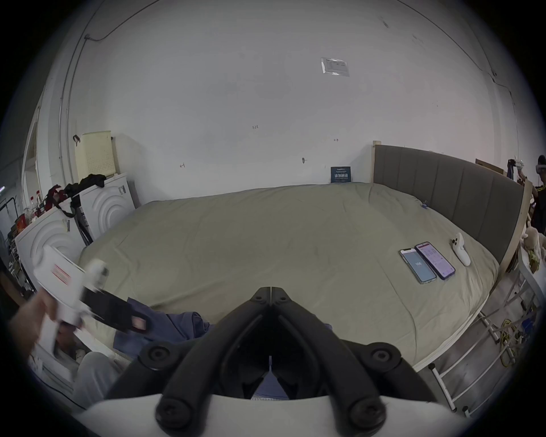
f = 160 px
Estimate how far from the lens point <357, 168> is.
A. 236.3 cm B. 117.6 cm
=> B.
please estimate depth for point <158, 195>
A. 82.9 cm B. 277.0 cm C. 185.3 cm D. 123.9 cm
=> D.
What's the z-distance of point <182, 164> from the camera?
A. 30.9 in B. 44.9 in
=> B.
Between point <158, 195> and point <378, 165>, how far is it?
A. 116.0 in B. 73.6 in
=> B.
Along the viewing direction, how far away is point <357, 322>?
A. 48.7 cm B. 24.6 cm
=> B.
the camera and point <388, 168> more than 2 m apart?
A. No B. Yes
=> A.
